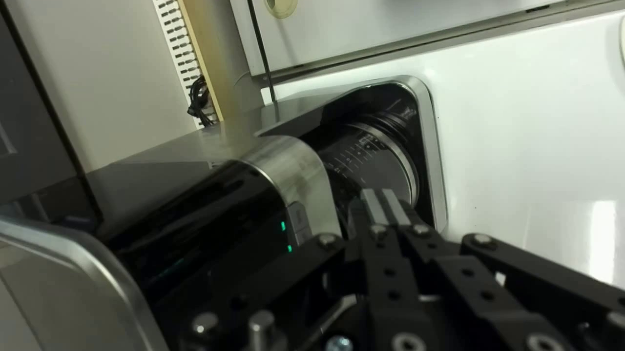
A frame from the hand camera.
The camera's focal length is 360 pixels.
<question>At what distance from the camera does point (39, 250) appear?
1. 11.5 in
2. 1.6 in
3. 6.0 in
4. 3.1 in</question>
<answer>3</answer>
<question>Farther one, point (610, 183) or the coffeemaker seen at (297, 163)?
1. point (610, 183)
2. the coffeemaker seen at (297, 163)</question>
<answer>1</answer>
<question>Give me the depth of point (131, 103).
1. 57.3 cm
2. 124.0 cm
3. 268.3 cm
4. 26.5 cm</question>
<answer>1</answer>
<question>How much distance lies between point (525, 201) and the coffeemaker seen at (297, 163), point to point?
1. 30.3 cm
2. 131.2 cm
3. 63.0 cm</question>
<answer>1</answer>
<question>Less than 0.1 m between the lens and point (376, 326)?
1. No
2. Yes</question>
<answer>2</answer>
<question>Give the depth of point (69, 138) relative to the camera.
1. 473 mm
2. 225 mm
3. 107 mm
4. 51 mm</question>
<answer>1</answer>
